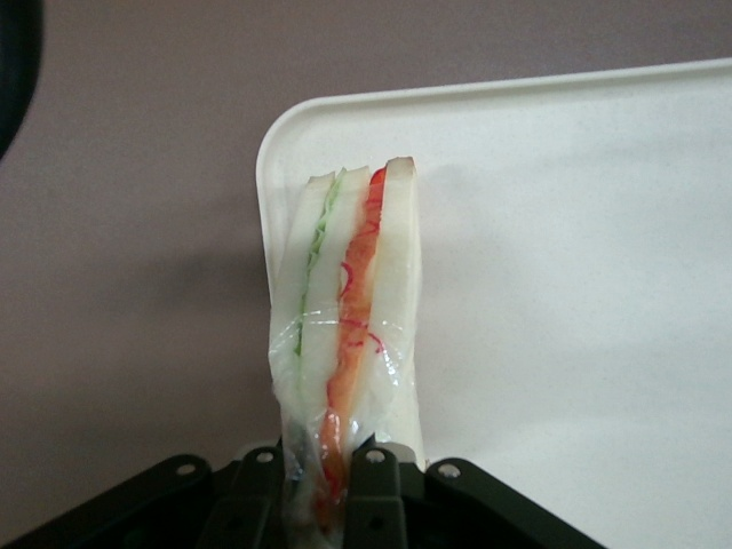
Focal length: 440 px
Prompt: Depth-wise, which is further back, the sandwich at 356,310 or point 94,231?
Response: point 94,231

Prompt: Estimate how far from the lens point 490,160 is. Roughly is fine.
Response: 20 centimetres

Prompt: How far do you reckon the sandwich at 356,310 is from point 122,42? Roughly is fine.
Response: 18 centimetres

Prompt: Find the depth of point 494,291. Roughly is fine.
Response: 22 centimetres

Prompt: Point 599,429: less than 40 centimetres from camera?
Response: yes

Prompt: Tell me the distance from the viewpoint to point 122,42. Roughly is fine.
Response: 21 centimetres

